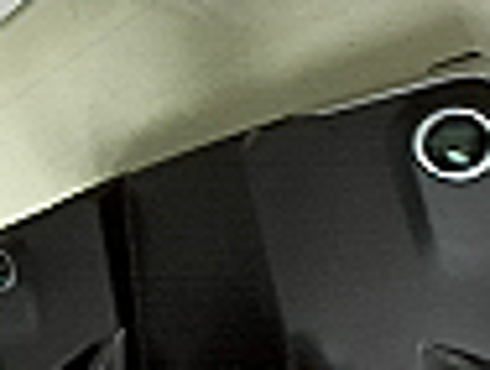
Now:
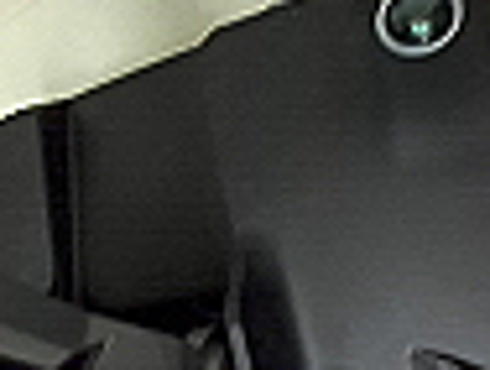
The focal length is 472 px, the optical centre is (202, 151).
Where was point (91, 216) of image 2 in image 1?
[151, 291]
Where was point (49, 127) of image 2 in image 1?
[107, 209]
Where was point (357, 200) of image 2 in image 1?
[401, 307]
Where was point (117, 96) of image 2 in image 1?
[167, 176]
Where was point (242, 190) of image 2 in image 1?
[293, 290]
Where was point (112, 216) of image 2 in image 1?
[170, 292]
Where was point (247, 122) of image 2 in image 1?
[294, 227]
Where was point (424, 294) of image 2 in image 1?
out of view
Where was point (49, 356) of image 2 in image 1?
out of view
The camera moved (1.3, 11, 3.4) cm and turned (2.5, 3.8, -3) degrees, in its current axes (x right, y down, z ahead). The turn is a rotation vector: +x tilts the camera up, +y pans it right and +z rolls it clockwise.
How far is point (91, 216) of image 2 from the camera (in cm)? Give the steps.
In image 1: (151, 291)
Lens distortion: small
With the camera's turn undone = (151, 291) rotated by (-2.5, -3.8, 3) degrees = (110, 311)
Parallax in y = 311 - 216 = 95 px
Pixels from centre = 311 - 151 = 160 px
Depth = (focal length · move down - pixels from centre · move ahead) / parallax = (472 · 11 - 160 · 3.4) / 95 = (5192 - 544) / 95 = 4648 / 95 = 48.9 cm
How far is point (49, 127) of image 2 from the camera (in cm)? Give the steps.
In image 1: (107, 209)
Lens distortion: small
With the camera's turn undone = (107, 209) rotated by (-2.5, -3.8, 3) degrees = (70, 225)
Parallax in y = 225 - 127 = 98 px
Pixels from centre = 225 - 151 = 74 px
Depth = (focal length · move down - pixels from centre · move ahead) / parallax = (472 · 11 - 74 · 3.4) / 98 = (5192 - 251.6) / 98 = 4940.4 / 98 = 50.4 cm
